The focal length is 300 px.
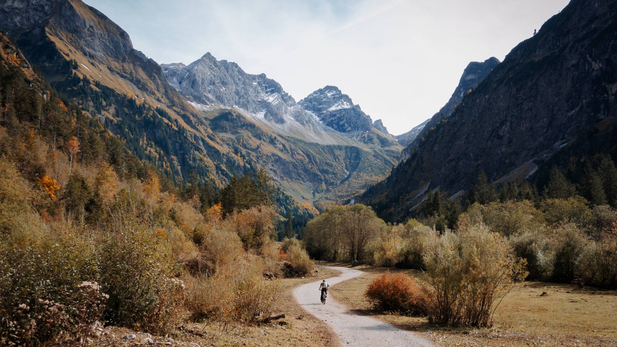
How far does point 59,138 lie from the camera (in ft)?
229

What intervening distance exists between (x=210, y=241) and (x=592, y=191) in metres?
85.7

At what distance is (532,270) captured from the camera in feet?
127

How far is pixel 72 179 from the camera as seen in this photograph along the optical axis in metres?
44.0

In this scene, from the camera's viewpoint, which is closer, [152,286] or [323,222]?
[152,286]

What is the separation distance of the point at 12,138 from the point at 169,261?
57.6 metres

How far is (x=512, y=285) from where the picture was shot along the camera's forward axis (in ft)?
55.3

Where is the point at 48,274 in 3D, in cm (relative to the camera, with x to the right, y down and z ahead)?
(-709, 276, 808)

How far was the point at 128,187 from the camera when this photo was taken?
5478 cm

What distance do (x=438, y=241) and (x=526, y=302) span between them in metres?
11.8

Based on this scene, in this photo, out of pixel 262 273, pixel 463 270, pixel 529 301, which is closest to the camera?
pixel 463 270

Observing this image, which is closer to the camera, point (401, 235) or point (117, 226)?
point (117, 226)

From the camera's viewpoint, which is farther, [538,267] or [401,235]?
[401,235]

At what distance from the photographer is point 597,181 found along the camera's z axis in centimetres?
6912

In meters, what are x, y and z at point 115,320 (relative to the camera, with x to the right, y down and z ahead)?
(-6.27, 4.78, 9.64)

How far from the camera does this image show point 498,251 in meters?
16.7

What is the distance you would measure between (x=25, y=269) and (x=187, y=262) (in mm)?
22699

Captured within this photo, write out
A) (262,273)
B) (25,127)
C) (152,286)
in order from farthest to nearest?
1. (25,127)
2. (262,273)
3. (152,286)

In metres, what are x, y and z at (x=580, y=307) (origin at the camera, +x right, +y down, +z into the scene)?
(19.90, 9.79, 21.66)

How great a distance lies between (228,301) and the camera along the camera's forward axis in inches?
532

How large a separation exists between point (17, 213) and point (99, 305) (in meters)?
29.1

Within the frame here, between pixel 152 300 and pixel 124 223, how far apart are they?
3149 mm

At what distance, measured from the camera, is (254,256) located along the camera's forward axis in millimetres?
38719
